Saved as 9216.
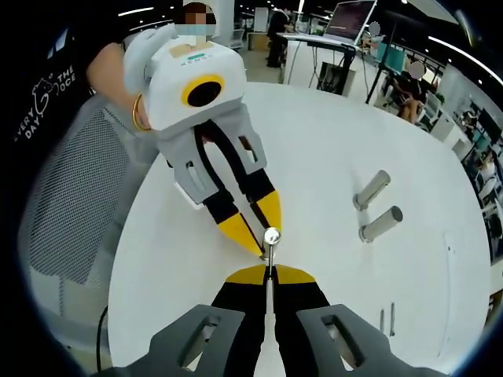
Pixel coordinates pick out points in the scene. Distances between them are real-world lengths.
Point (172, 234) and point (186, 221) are 0.025 m apart.
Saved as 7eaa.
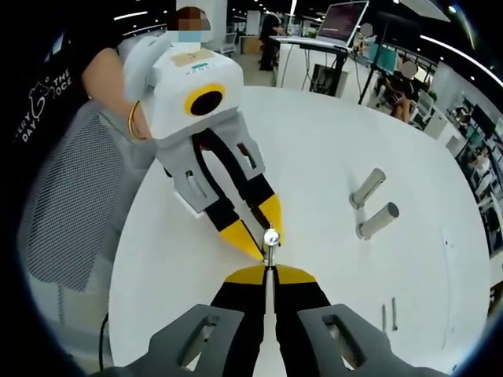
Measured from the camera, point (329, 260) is 0.169 m away.
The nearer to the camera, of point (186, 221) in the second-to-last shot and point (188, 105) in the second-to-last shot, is point (188, 105) in the second-to-last shot.
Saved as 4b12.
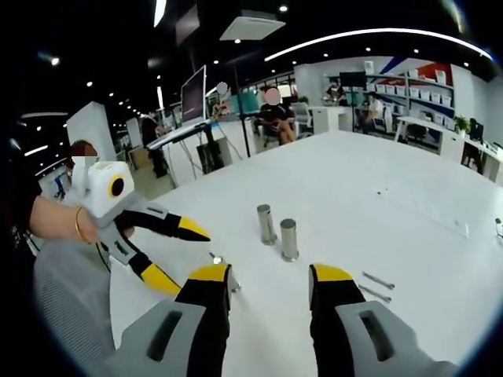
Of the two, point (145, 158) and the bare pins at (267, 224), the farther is point (145, 158).
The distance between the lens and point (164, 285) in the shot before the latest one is 0.141 m.
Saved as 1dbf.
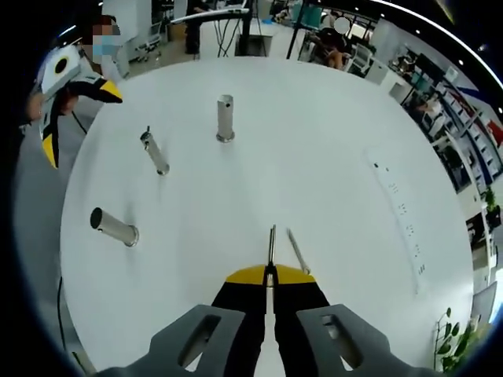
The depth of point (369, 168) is 0.251 m.
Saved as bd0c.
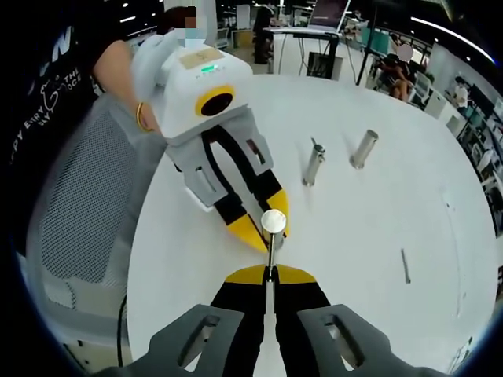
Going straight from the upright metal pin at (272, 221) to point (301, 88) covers 0.403 m.
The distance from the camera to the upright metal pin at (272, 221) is 0.122 m.
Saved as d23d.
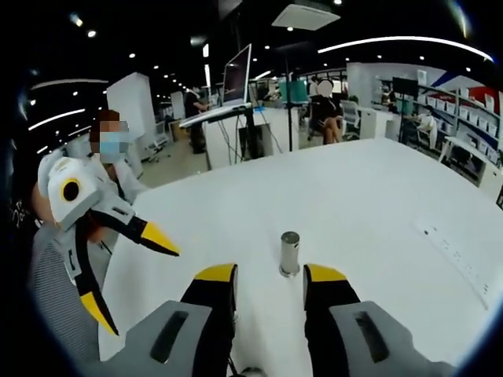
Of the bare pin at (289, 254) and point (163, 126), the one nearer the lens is the bare pin at (289, 254).
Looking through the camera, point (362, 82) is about 3.651 m away.
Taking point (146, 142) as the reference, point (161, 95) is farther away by 0.602 m.
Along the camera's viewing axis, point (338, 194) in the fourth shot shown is 0.213 m out.
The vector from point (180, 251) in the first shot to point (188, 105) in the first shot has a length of 0.155 m.
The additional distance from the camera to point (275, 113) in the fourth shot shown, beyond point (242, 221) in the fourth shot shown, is 0.096 m.
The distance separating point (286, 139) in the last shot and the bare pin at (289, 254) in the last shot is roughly 2.008 m.
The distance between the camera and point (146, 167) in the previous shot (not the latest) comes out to 0.261 m.
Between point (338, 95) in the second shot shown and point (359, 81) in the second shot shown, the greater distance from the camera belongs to point (338, 95) in the second shot shown.
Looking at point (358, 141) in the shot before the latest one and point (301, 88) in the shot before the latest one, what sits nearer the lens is point (358, 141) in the shot before the latest one.
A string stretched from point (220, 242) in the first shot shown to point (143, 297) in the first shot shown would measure 0.123 m.
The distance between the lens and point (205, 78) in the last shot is 3.914 m.
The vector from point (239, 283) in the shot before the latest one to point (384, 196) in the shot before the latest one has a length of 0.238 m.
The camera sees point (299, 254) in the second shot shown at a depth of 0.173 m.
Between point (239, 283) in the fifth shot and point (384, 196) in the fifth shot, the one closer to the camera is point (239, 283) in the fifth shot.
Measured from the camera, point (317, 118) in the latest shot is 2.036 m away.
